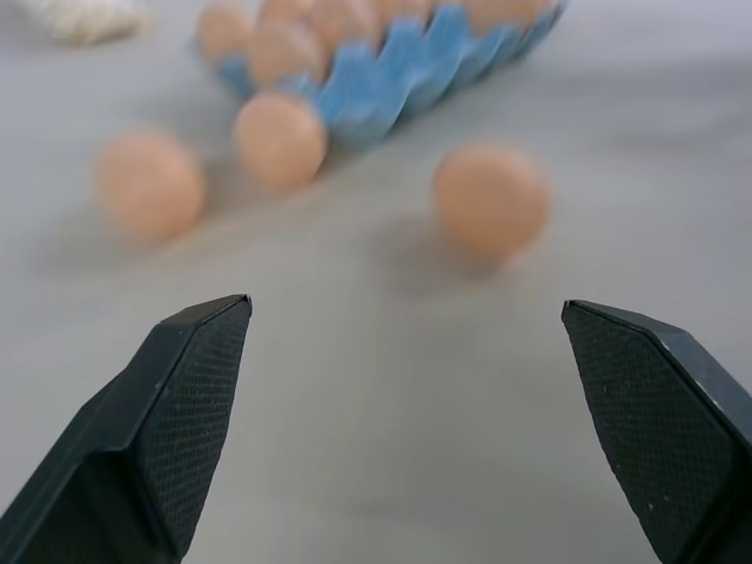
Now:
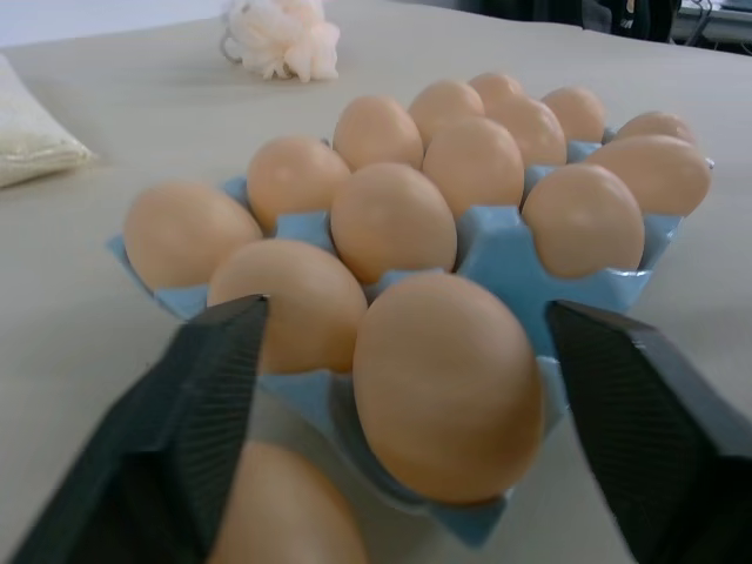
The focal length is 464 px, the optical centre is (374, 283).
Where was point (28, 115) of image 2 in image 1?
out of view
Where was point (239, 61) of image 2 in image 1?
out of view
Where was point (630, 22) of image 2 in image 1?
out of view
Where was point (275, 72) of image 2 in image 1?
out of view
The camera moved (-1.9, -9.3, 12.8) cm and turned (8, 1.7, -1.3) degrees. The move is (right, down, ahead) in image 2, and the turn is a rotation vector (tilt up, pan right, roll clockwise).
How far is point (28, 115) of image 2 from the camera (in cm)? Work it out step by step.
Match in image 1: out of view, so can't triangulate
Depth ≈ 26.0 cm
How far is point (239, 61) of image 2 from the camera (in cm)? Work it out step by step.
Match in image 1: out of view, so can't triangulate
Depth ≈ 44.1 cm
